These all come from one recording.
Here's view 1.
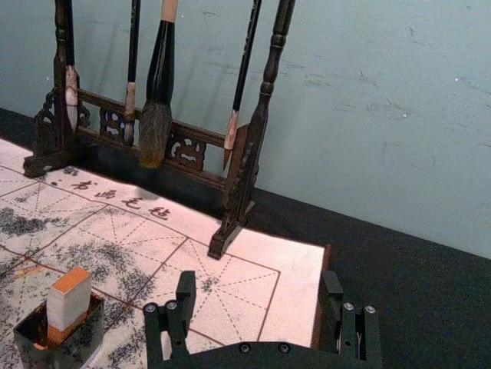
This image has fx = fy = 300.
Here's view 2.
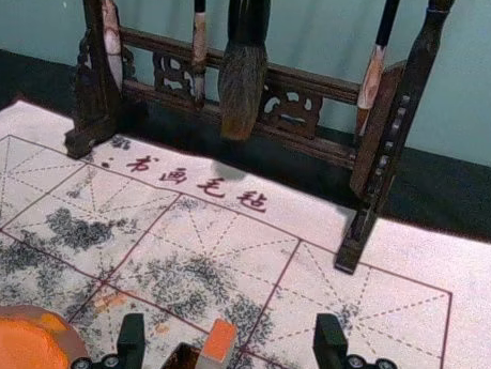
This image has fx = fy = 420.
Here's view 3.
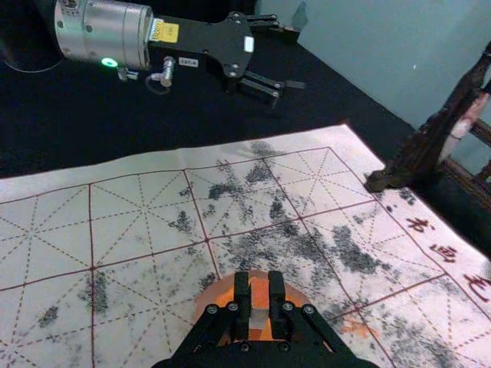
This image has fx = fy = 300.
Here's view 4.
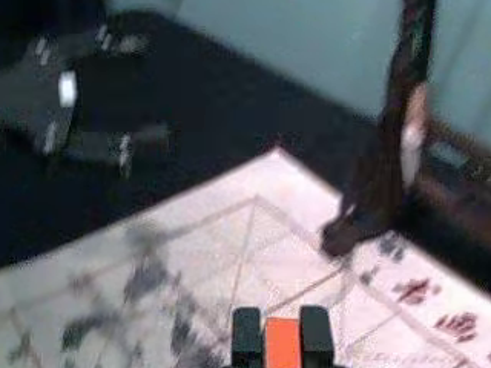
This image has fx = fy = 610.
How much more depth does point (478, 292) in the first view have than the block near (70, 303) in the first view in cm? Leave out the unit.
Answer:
17.6
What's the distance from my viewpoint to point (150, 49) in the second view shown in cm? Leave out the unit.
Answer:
32.6
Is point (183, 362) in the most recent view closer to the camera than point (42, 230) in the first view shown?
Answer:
no
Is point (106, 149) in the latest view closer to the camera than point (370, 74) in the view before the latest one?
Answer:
yes
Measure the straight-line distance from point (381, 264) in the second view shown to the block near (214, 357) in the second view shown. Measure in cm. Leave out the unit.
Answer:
17.6
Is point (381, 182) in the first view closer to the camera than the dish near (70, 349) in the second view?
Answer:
no
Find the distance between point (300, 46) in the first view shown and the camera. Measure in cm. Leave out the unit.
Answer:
37.5
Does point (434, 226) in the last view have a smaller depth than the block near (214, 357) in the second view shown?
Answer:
no
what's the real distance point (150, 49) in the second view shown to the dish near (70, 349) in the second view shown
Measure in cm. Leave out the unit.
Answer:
22.4
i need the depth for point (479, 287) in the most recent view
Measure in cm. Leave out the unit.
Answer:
39.3
